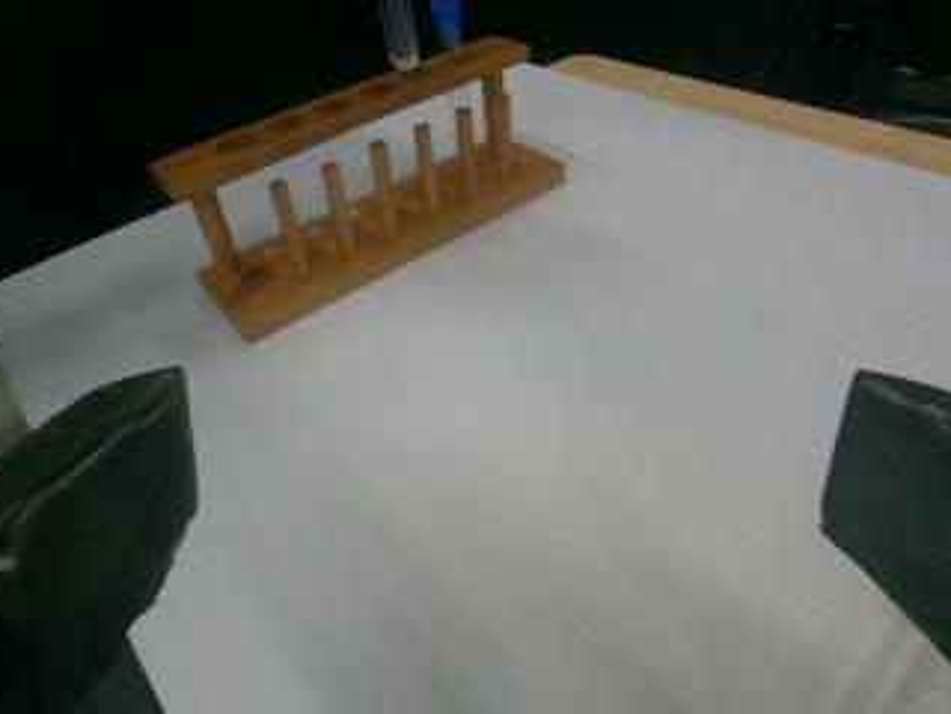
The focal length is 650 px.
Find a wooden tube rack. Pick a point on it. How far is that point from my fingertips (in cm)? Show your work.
Where the fingertips would meet: pixel (492, 394), depth ~ 11.2 cm
Wooden tube rack: pixel (274, 281), depth ~ 36.8 cm
Forward = object depth - fingertip depth = 36.8 - 11.2 = 25.6 cm
Right of the fingertips ~ -10.4 cm
Down from the fingertips ~ -4.9 cm
Total distance = sqrt(forward**2 + right**2 + down**2) = sqrt(25.6**2 + (-10.4)**2 + (-4.9)**2) = 28.1 cm
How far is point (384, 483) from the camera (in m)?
0.273
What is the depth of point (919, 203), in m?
0.378
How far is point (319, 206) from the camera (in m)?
0.448
